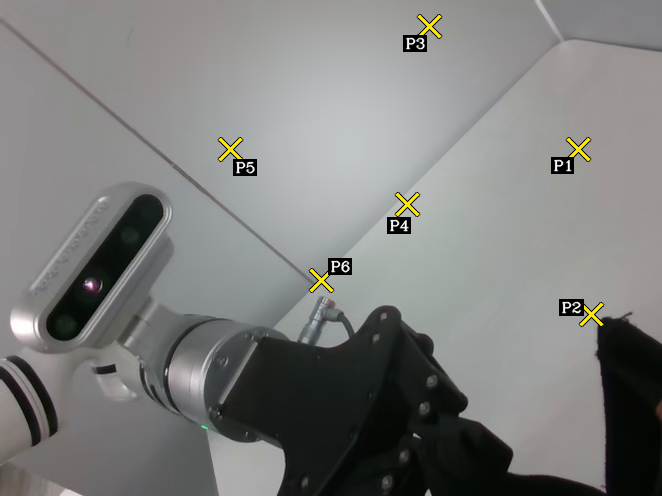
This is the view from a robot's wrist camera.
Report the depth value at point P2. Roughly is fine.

47 cm

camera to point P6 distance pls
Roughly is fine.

75 cm

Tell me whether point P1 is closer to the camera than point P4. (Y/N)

Y

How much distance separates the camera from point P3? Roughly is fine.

67 cm

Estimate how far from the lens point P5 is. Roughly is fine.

65 cm

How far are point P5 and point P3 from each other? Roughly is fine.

25 cm

